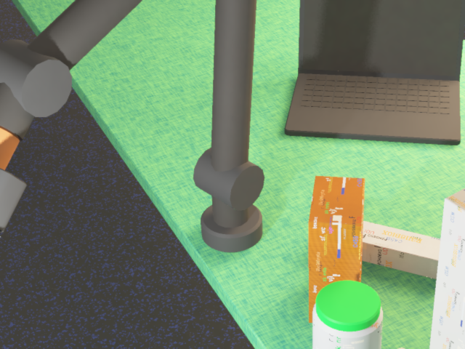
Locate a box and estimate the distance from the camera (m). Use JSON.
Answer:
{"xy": [335, 233], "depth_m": 1.210}

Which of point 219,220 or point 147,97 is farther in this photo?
point 147,97

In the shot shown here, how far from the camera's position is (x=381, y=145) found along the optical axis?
164.7 centimetres

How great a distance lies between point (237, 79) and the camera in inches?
51.11

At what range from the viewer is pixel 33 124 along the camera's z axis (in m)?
3.028

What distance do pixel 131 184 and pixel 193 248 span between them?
1316 millimetres

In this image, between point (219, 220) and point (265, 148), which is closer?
point (219, 220)

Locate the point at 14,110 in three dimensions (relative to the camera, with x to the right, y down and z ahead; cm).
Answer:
(-25.1, -7.4, 110.4)

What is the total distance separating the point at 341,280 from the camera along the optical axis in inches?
49.37

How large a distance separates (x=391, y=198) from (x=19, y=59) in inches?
26.45

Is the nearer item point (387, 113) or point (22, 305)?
point (387, 113)

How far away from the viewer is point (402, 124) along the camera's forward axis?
5.489 feet

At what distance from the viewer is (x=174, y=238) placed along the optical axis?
2.539 m

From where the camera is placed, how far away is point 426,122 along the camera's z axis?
65.94 inches

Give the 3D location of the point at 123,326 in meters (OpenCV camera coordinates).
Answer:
(-0.259, 0.361, 2.279)

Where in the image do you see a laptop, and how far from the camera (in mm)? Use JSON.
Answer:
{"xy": [379, 70], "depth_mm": 1803}

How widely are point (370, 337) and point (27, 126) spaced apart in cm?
48.2

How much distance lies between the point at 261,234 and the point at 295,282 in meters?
0.111

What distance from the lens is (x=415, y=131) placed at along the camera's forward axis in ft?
5.423
